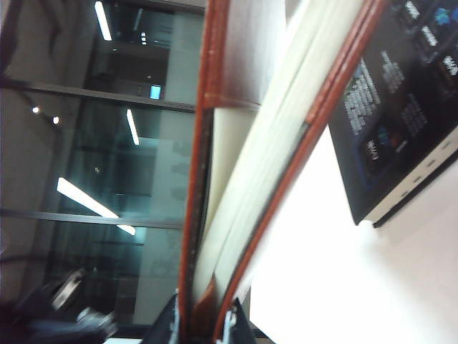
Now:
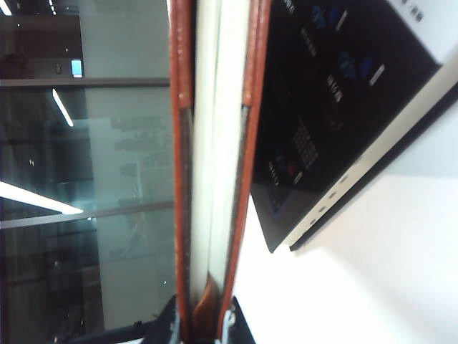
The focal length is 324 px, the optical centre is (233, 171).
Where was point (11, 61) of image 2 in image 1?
[100, 79]
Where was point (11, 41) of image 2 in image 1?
[105, 62]
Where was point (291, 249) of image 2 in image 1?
[375, 225]
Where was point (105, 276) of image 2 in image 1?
[136, 291]
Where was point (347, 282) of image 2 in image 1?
[434, 243]
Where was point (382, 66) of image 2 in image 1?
out of view
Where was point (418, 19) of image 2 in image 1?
out of view
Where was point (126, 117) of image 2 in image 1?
[188, 143]
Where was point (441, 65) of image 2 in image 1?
out of view
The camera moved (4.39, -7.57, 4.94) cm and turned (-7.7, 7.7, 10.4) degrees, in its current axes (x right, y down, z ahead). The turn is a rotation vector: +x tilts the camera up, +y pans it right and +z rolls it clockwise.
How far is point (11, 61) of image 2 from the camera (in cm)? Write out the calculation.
In image 1: (100, 79)
Lens distortion: small
Without the rotation = (100, 79) rotated by (7.7, -7.7, -10.4) degrees = (17, 55)
Shift in x = 17 − 11 = 6 px, too small to triangulate
Depth ≈ 293.3 cm
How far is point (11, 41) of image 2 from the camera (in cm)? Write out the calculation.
In image 1: (105, 62)
Lens distortion: small
Without the rotation = (105, 62) rotated by (7.7, -7.7, -10.4) degrees = (18, 34)
Shift in x = 18 − 11 = 7 px, too small to triangulate
Depth ≈ 294.2 cm
